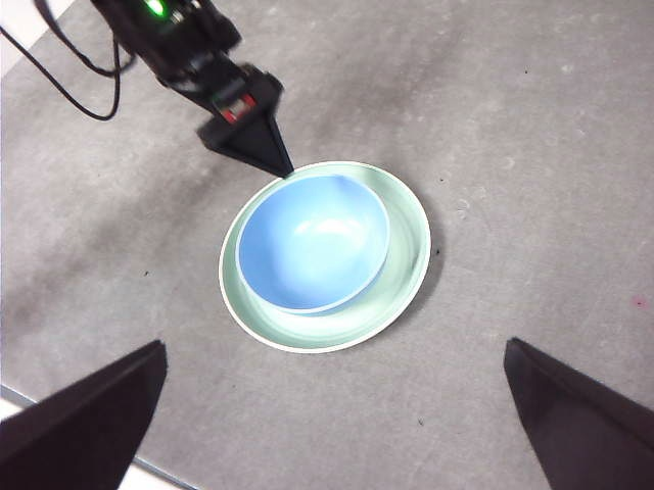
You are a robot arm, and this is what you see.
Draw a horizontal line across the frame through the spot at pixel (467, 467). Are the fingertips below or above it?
above

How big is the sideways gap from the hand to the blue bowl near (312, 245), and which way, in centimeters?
2 cm to the left

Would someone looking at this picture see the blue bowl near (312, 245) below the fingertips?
no

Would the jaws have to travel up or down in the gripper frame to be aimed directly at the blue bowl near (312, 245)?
down

